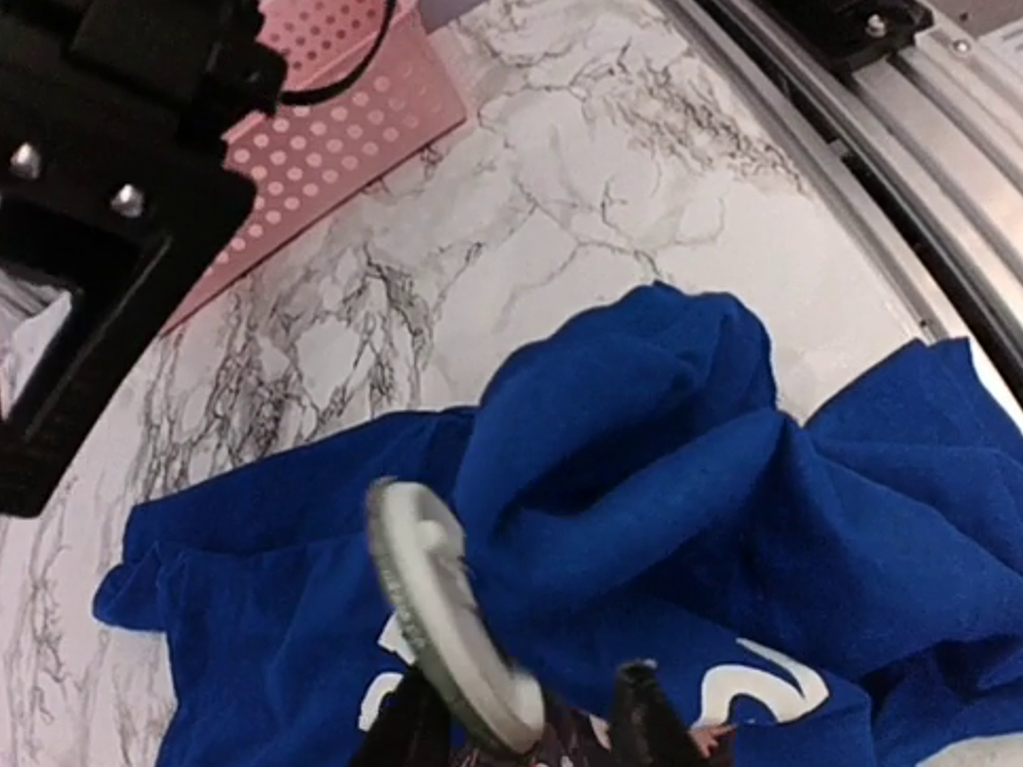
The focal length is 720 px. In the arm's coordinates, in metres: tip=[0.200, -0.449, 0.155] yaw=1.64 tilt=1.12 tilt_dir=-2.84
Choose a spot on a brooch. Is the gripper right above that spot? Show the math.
Brooch: pixel (438, 596)
Spot straight below the gripper: (529, 696)
Gap right in the image ≈ -0.002 m
Gap up in the image ≈ 0.010 m
Image right, in the arm's axes = (cos(yaw), sin(yaw)) = (cos(1.64), sin(1.64)) = (-0.069, 0.998)
Image up, in the arm's axes = (-sin(yaw), cos(yaw)) = (-0.998, -0.069)
Move = gap right · image right + gap up · image up = -0.002 · (-0.069, 0.998) + 0.010 · (-0.998, -0.069) = (-0.010, -0.003) m
New position = tip + move = (0.200, -0.449) + (-0.010, -0.003) = (0.190, -0.452) m
Distance to move = √((-0.010)² + (-0.003)²) = 0.010 m
Lined up (within 0.02 m)? 0.010 < 0.02, so yes
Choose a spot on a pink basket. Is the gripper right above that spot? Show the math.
Pink basket: pixel (309, 125)
Spot straight below the gripper: (529, 696)
Gap right in the image ≈ -0.172 m
Gap up in the image ≈ 0.308 m
Image right, in the arm's axes = (cos(yaw), sin(yaw)) = (cos(1.64), sin(1.64)) = (-0.069, 0.998)
Image up, in the arm's axes = (-sin(yaw), cos(yaw)) = (-0.998, -0.069)
Move = gap right · image right + gap up · image up = -0.172 · (-0.069, 0.998) + 0.308 · (-0.998, -0.069) = (-0.296, -0.193) m
New position = tip + move = (0.200, -0.449) + (-0.296, -0.193) = (-0.096, -0.642) m
Distance to move = √((-0.296)² + (-0.193)²) = 0.353 m
Lined up (within 0.02 m)? 0.353 ≥ 0.02, so no
